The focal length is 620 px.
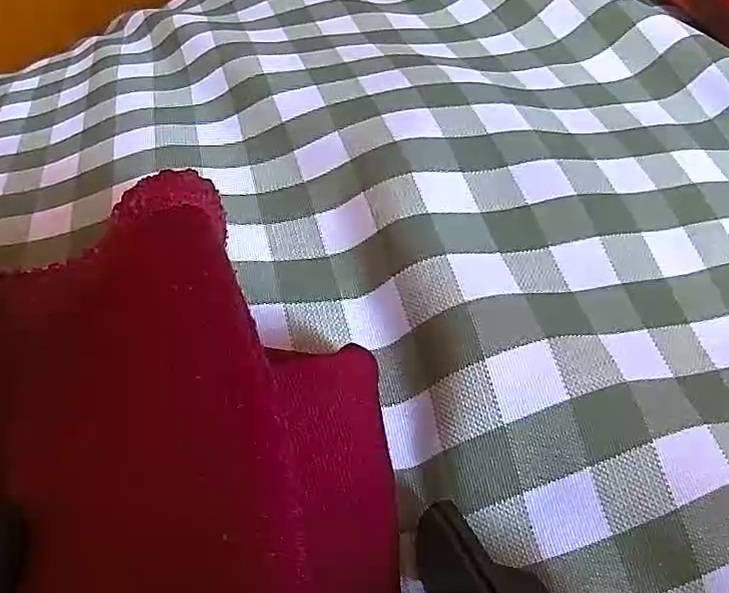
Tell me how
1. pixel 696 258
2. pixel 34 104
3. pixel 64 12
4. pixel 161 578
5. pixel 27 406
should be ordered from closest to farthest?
pixel 161 578, pixel 27 406, pixel 696 258, pixel 34 104, pixel 64 12

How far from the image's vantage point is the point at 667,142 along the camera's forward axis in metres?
0.179

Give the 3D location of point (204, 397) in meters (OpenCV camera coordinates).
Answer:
(-0.027, 0.017, 0.102)

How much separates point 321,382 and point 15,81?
0.238 m

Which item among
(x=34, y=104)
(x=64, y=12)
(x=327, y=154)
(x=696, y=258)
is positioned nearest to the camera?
(x=696, y=258)

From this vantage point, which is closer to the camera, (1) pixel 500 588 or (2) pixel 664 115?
(1) pixel 500 588

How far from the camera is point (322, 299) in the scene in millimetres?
151

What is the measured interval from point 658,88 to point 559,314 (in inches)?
4.43

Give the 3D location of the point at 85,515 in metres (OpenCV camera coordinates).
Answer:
(-0.047, 0.038, 0.093)

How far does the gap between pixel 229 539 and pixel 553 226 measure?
4.54 inches

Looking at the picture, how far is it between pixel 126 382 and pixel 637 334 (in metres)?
0.113

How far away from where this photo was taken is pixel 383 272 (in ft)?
0.499

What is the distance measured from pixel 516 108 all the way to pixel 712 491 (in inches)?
5.16

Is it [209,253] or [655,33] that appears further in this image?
[655,33]

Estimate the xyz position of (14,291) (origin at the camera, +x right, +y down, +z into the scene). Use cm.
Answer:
(-8.0, -0.3, 12.5)

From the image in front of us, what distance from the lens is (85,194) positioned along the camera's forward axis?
183mm

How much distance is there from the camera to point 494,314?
14.1cm

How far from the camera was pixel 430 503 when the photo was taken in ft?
0.376

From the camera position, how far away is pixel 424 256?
0.153m

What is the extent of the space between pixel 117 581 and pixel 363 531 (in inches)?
1.75

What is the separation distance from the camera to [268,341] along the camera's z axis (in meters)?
0.144

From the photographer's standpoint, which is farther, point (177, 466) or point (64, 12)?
point (64, 12)

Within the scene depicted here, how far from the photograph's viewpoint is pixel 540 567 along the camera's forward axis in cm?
10.3
